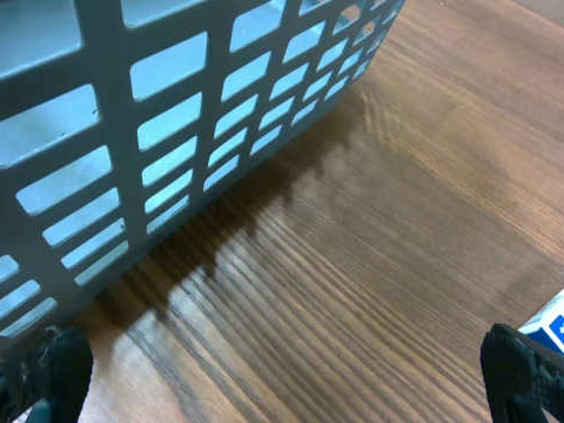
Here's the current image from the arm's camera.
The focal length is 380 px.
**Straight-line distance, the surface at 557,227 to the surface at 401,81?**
A string stretched from the surface at 557,227 to the surface at 401,81 would measure 18.6 cm.

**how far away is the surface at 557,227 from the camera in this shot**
The surface at 557,227 sits 29.7 cm from the camera.

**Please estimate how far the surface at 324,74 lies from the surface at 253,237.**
The straight-line distance between the surface at 324,74 and the surface at 253,237 is 11.0 cm.

